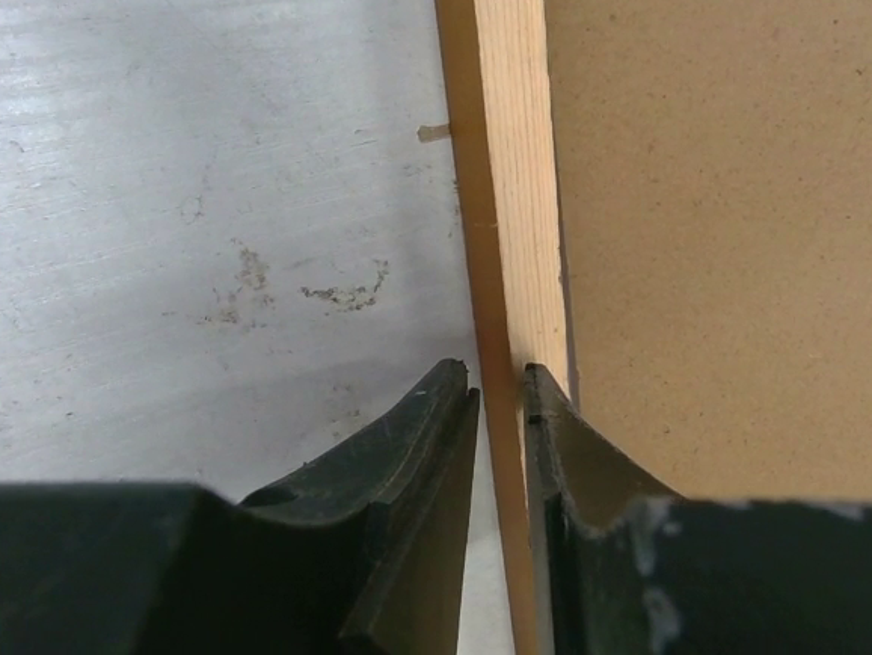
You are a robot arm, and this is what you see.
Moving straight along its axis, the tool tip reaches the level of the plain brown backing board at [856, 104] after 8.4 cm.
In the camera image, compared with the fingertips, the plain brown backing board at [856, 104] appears higher.
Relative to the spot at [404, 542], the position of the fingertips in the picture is higher.
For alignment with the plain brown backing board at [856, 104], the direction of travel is right.
